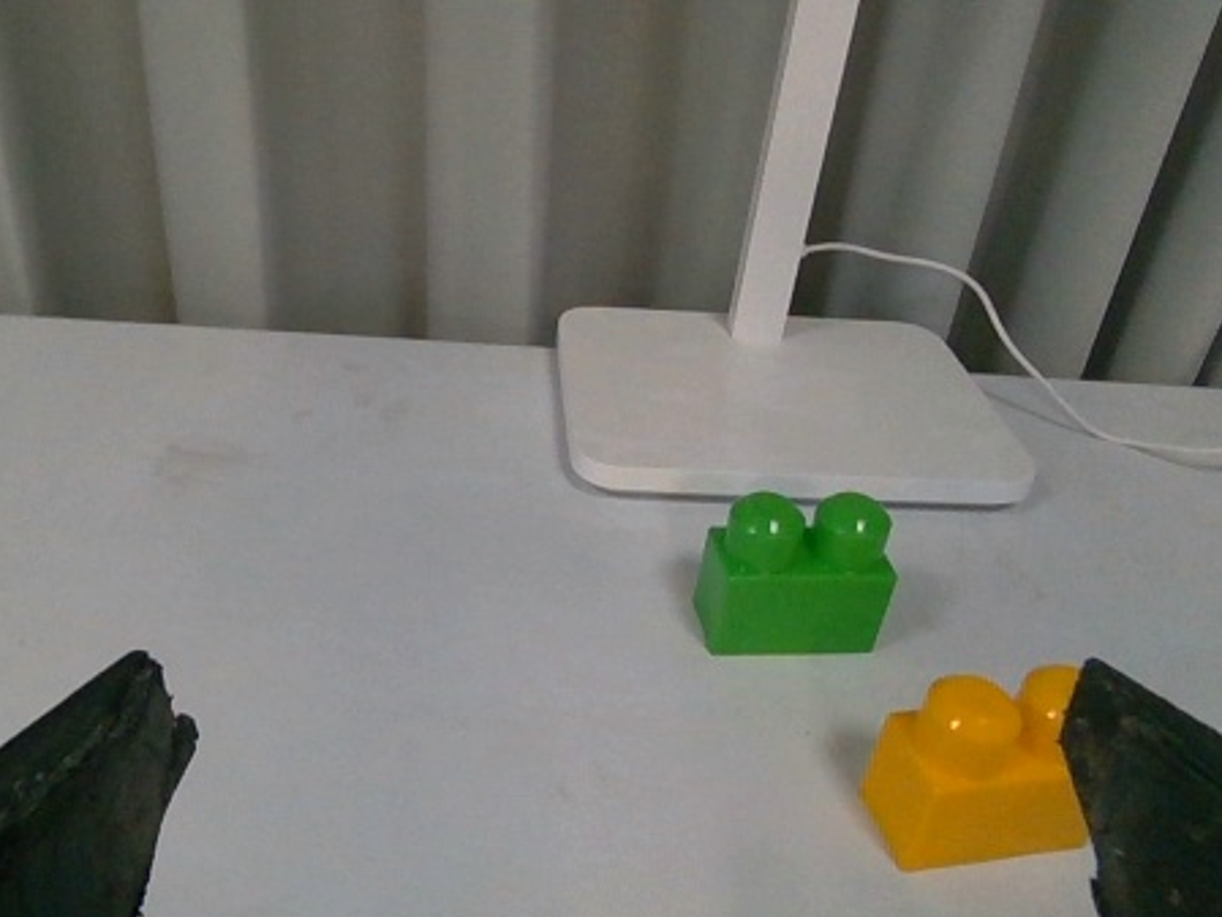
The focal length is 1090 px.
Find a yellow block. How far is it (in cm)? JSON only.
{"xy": [972, 776], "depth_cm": 31.1}
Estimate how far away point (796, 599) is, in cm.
39.2
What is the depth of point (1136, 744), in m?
0.088
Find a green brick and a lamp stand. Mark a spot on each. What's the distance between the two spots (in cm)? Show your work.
Green brick: pixel (801, 583), depth ≈ 38.8 cm
Lamp stand: pixel (796, 401), depth ≈ 54.0 cm
Offset across the image ≈ 8.7 cm
Depth offset = 54.0 - 38.8 = 15.2 cm
Distance = √(offset across the image² + depth offset²) = √(8.7² + 15.2²) = 17.5 cm
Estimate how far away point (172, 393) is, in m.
0.557
